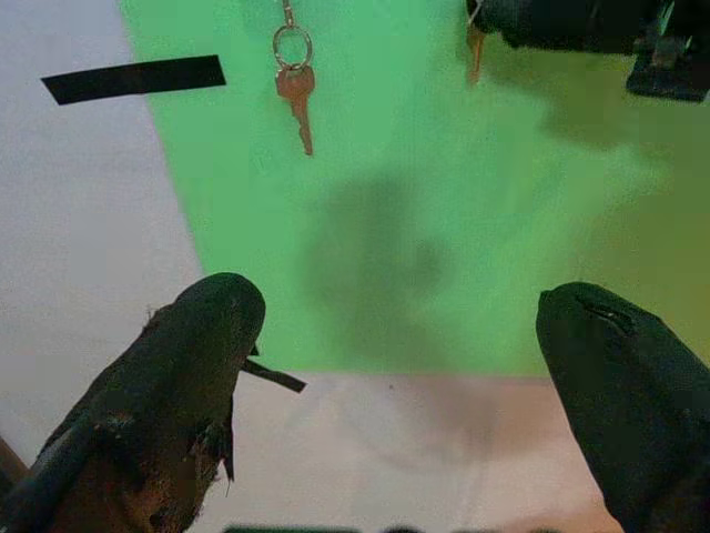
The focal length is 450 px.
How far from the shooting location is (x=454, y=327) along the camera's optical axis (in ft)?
1.214

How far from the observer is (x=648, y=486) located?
6.3 centimetres

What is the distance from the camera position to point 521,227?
30.9 centimetres

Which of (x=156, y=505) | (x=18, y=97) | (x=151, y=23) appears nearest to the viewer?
(x=156, y=505)

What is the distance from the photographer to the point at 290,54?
0.831ft

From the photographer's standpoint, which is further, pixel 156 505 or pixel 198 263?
pixel 198 263

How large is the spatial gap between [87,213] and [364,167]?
209mm

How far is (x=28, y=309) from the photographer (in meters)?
0.394

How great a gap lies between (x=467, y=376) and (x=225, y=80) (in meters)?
0.307

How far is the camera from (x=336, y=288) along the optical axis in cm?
35.5

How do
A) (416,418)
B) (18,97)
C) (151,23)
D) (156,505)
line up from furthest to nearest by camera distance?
1. (416,418)
2. (18,97)
3. (151,23)
4. (156,505)

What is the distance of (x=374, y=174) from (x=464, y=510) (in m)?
0.457

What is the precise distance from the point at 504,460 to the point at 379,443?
13.4cm

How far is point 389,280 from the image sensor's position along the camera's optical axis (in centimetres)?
34.6

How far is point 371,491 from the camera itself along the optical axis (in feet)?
1.764

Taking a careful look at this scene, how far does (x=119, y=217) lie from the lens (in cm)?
33.1

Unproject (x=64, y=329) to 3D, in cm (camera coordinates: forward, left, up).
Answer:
(40.7, 26.7, -5.6)

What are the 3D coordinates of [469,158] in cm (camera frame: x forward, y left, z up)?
(28.2, -6.9, 6.8)

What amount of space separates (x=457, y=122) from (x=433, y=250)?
0.309ft

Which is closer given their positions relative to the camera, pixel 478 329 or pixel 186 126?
pixel 186 126

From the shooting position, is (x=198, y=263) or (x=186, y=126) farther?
(x=198, y=263)

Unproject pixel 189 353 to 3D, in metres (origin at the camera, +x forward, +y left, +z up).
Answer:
(0.071, 0.027, -0.014)

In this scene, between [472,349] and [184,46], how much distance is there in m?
0.304
